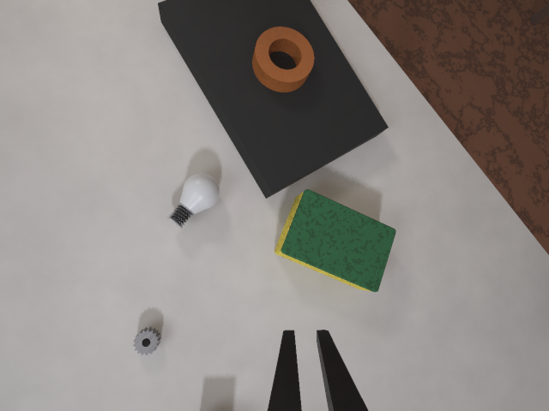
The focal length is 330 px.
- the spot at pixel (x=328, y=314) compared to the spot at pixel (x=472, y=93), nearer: the spot at pixel (x=328, y=314)
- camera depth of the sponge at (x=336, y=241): 30 cm
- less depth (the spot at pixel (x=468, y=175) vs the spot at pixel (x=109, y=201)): the spot at pixel (x=109, y=201)
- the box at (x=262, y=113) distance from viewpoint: 31 cm
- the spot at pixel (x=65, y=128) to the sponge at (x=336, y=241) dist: 27 cm
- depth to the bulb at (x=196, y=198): 28 cm
